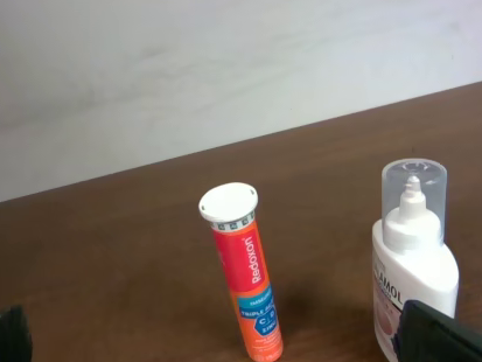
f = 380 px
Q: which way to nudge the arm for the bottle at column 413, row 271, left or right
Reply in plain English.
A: In this image, the bottle at column 413, row 271 sits on the gripper's right.
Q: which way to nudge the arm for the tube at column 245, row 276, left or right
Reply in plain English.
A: In this image, the tube at column 245, row 276 sits on the gripper's right.
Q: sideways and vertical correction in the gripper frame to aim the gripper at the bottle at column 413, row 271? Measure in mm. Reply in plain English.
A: The alignment correction needed for the bottle at column 413, row 271 in the gripper's own frame is 104 mm right and 54 mm down.
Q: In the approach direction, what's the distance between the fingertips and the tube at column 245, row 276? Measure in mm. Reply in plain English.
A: The approach-axis offset between the TCP and the tube at column 245, row 276 is 114 mm.
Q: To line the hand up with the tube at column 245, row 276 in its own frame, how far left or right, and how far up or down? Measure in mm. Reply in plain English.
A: The in-plane displacement from the gripper axis to the tube at column 245, row 276 amounts to 18 mm right and 78 mm down.
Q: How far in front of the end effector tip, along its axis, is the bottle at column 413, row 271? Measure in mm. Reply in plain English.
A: The remaining forward travel before the fingers are even with the bottle at column 413, row 271 is 89 mm.
